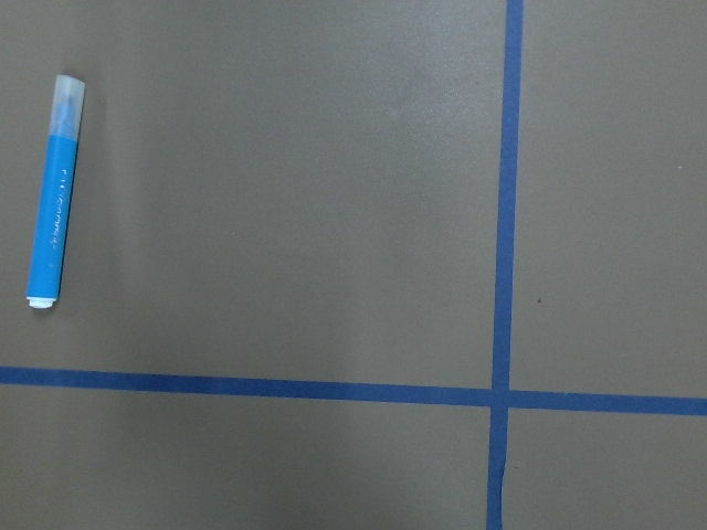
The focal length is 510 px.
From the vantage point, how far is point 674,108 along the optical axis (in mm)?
304

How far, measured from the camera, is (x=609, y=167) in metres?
0.302

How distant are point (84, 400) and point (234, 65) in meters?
0.216

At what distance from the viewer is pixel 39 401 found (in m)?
0.293

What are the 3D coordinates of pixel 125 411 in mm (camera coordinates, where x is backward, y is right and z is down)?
(-293, -131, 85)

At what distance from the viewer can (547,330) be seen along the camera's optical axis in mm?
296

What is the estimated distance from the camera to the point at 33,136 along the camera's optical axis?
0.993 ft

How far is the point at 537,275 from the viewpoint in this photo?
298mm

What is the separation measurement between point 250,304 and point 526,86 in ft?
0.686

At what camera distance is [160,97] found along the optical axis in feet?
1.001

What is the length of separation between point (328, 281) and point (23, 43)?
0.235 m

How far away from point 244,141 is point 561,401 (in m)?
0.239

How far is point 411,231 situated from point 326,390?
10.5 centimetres

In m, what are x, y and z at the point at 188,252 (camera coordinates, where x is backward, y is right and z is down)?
(-0.299, -0.097, -0.006)

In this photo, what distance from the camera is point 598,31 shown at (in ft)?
1.009

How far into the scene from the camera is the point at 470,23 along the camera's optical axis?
0.308 meters

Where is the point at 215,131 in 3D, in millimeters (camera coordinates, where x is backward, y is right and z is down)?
(-304, -82, -78)

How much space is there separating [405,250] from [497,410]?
10.6 centimetres
